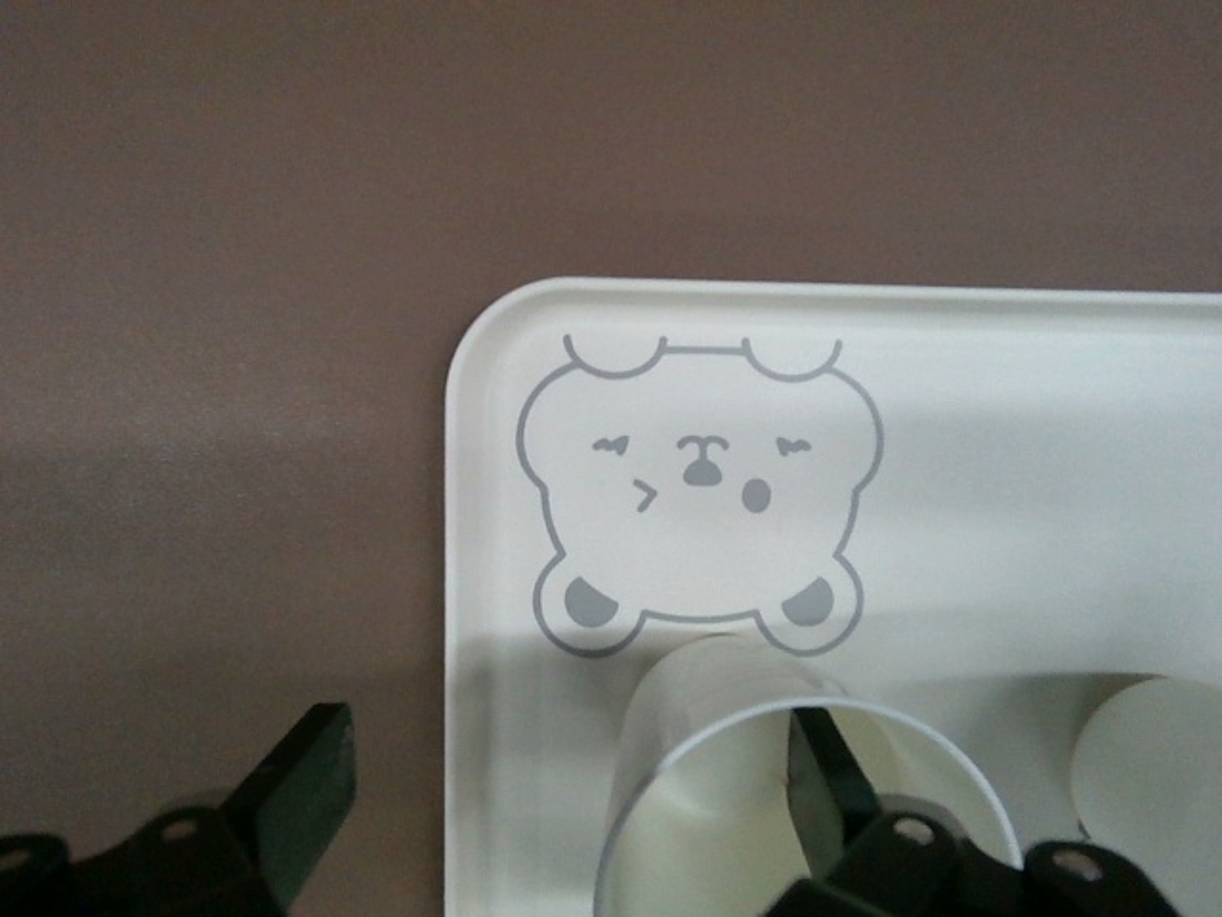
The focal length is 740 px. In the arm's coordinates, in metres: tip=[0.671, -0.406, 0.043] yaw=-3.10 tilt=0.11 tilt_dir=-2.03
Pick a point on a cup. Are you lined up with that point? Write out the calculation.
Cup: at (701, 839)
Spot straight below the gripper: (573, 688)
Gap right in the image ≈ 0.035 m
Gap up in the image ≈ -0.044 m
Image right, in the arm's axes = (cos(yaw), sin(yaw)) = (cos(-3.10), sin(-3.10)) = (-0.999, -0.042)
Image up, in the arm's axes = (-sin(yaw), cos(yaw)) = (0.042, -0.999)
Move = gap right * image right + gap up * image up = 0.035 * (-0.999, -0.042) + (-0.044) * (0.042, -0.999) = (-0.037, 0.042) m
Target = tip + move = (0.671, -0.406) + (-0.037, 0.042) = (0.634, -0.364) m
Length of the move = sqrt((-0.037)^2 + 0.042^2) = 0.056 m
Lined up (within 0.02 m)? 0.056 >= 0.02, so no
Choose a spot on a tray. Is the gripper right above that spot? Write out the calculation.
Tray: at (948, 495)
Spot straight below the gripper: (573, 688)
Gap right in the image ≈ 0.109 m
Gap up in the image ≈ 0.052 m
Image right, in the arm's axes = (cos(yaw), sin(yaw)) = (cos(-3.10), sin(-3.10)) = (-0.999, -0.042)
Image up, in the arm's axes = (-sin(yaw), cos(yaw)) = (0.042, -0.999)
Move = gap right * image right + gap up * image up = 0.109 * (-0.999, -0.042) + 0.052 * (0.042, -0.999) = (-0.107, -0.057) m
Target = tip + move = (0.671, -0.406) + (-0.107, -0.057) = (0.564, -0.463) m
Length of the move = sqrt((-0.107)^2 + (-0.057)^2) = 0.121 m
Lined up (within 0.02 m)? 0.121 >= 0.02, so no
